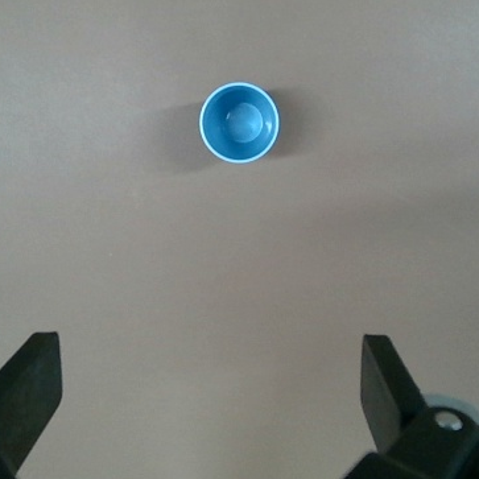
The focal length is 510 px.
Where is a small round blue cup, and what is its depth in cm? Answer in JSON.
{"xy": [240, 119], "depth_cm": 59.8}
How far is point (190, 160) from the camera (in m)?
0.612
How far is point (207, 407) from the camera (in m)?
0.640
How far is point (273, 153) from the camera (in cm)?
61.1
